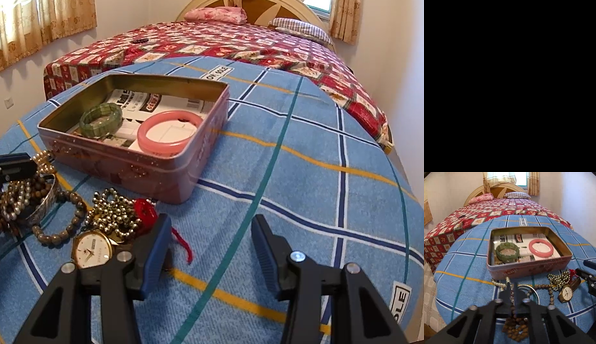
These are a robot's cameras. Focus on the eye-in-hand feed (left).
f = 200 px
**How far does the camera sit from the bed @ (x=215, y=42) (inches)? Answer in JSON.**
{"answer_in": 24.0}

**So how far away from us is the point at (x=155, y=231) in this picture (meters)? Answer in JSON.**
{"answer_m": 0.096}

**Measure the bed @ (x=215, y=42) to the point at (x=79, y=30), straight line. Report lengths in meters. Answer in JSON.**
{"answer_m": 1.829}

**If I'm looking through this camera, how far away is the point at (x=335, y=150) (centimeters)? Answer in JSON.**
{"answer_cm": 20.2}

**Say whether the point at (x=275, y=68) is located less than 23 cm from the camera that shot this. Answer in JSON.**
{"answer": false}

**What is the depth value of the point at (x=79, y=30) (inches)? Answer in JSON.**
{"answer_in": 50.8}

